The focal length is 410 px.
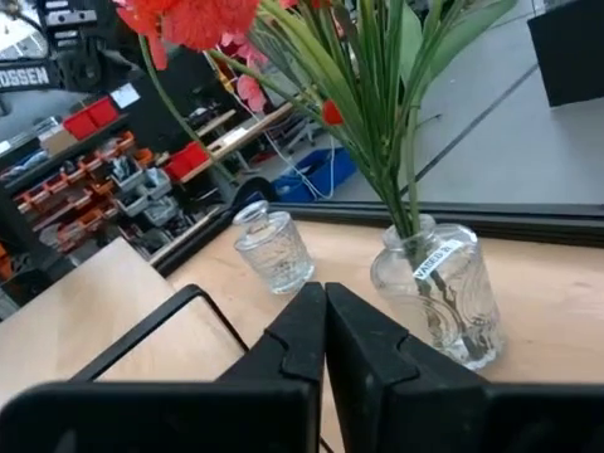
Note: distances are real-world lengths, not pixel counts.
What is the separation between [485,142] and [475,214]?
2452 millimetres

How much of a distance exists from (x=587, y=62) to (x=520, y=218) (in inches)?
95.82

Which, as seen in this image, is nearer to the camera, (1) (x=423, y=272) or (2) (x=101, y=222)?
(1) (x=423, y=272)

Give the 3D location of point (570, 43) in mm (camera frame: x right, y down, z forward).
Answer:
(1406, -961, 2195)

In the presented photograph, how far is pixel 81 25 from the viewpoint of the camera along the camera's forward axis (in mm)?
431

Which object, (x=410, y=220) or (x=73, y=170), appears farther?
(x=73, y=170)

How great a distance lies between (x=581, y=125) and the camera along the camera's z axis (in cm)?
214.9

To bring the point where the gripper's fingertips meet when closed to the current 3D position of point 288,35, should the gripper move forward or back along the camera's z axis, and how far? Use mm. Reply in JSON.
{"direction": "forward", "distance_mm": 90}

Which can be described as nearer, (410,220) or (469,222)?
(410,220)

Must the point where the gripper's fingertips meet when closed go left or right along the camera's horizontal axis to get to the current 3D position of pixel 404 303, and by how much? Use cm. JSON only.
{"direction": "right", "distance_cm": 5.9}

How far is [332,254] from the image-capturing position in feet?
1.65

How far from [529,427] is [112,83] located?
565 millimetres

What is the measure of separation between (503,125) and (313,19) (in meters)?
2.80

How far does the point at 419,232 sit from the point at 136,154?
2.49 m

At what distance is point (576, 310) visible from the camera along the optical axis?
0.27 metres

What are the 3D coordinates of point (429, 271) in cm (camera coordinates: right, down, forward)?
(7.4, 2.6, 24.1)

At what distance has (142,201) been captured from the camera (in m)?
2.40

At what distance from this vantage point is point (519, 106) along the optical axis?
2.75 meters

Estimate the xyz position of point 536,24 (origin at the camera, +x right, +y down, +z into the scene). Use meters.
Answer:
(1.255, -1.084, 2.233)

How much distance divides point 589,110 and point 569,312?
248.8 centimetres

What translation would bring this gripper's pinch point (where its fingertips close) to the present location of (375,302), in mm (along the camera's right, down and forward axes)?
(63, 52, 273)

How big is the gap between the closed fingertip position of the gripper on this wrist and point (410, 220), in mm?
156

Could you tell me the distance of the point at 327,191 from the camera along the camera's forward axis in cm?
330.9

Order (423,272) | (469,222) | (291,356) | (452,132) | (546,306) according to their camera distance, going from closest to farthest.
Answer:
(291,356), (423,272), (546,306), (469,222), (452,132)

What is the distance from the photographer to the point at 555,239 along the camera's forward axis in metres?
0.33

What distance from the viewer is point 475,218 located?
1.256 ft

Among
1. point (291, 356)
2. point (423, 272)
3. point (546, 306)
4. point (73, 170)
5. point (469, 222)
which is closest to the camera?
point (291, 356)
